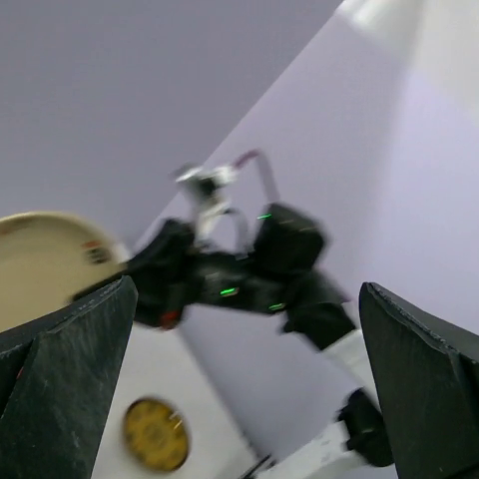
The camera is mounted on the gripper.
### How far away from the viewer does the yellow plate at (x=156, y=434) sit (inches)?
Looking through the camera, the yellow plate at (x=156, y=434) is about 29.9 in away.

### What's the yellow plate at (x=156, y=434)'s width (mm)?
Side to side, the width of the yellow plate at (x=156, y=434) is about 149 mm.

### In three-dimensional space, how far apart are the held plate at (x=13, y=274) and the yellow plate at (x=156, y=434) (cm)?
distance from the held plate at (x=13, y=274) to the yellow plate at (x=156, y=434) is roughly 56.1 cm

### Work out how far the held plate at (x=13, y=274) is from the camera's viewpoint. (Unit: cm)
The estimated depth of the held plate at (x=13, y=274) from the camera is 32.1 cm.

